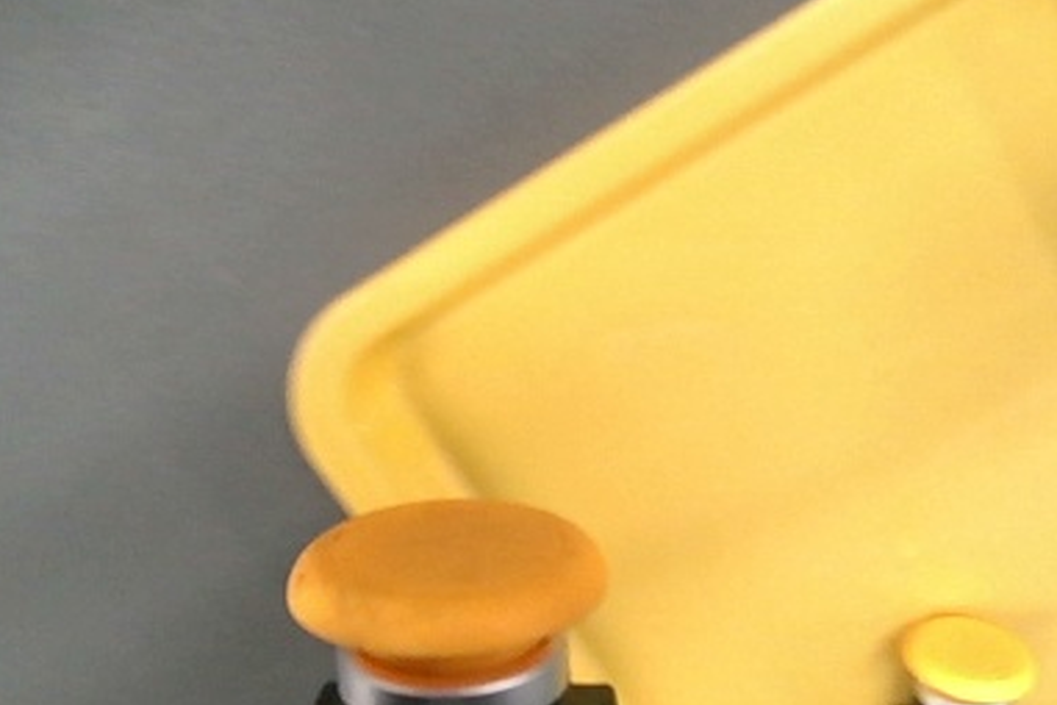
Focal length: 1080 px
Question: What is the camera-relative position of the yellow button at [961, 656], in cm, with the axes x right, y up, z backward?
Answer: (14.0, -8.6, -33.4)

